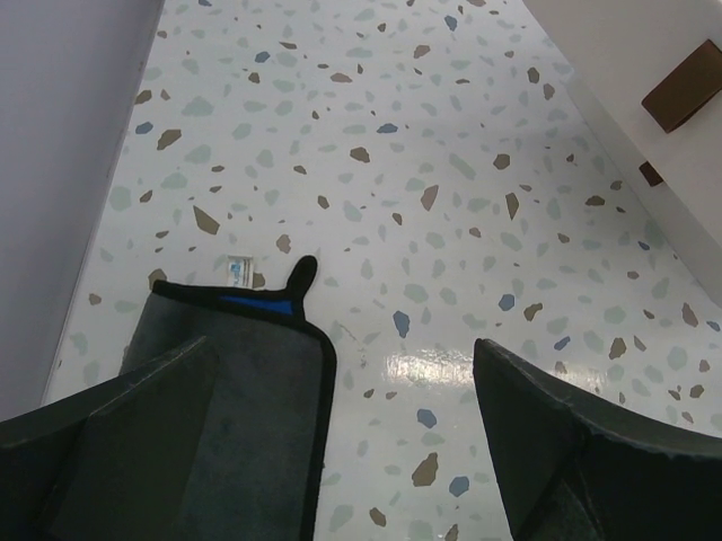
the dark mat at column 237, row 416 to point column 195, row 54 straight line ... 343 mm
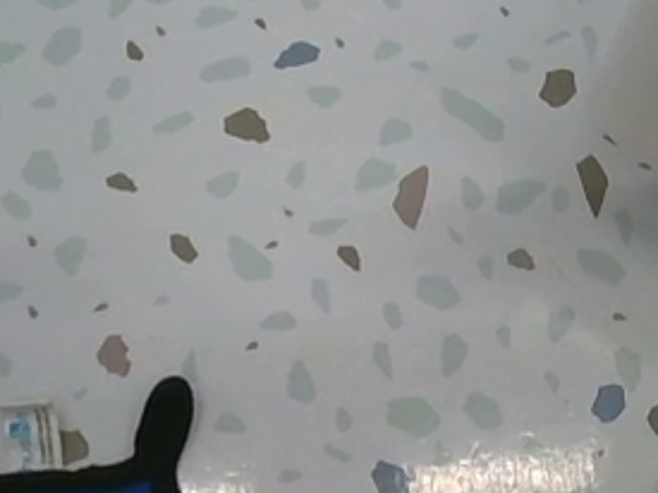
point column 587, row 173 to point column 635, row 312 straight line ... 61 mm
